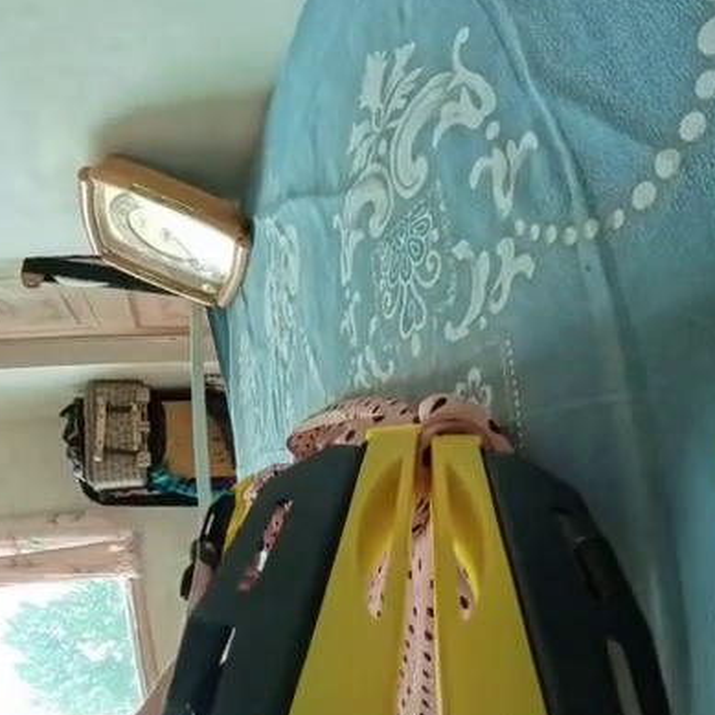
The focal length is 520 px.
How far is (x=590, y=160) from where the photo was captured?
0.620 feet

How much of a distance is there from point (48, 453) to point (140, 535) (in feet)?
2.76

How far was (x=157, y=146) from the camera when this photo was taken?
38.35 inches

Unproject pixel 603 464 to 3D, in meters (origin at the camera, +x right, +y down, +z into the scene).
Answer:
(0.093, 0.038, 0.177)

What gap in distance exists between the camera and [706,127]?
136 millimetres

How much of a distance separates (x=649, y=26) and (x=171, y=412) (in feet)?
9.44

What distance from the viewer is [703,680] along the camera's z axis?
120 millimetres

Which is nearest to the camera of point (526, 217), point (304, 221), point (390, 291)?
point (526, 217)

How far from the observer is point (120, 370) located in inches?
98.22

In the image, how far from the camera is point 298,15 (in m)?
0.70

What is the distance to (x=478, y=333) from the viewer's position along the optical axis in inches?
10.64

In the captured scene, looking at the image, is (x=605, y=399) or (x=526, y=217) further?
(x=526, y=217)

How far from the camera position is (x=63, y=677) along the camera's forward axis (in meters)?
2.99

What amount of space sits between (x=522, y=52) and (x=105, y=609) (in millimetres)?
3980

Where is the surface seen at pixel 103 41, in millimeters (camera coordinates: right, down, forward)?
(-404, -507, 700)

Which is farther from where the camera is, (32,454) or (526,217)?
(32,454)

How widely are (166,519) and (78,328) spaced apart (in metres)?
1.64

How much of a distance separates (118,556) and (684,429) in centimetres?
363.0

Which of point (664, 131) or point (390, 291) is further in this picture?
point (390, 291)

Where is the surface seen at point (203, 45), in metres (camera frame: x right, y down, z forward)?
(-0.253, -0.502, 0.746)

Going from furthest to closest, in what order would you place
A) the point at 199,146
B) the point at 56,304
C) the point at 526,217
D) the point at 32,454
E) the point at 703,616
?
the point at 32,454 > the point at 56,304 > the point at 199,146 > the point at 526,217 > the point at 703,616

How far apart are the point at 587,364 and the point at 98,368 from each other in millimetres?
2604

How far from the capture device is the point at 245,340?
114.0 cm
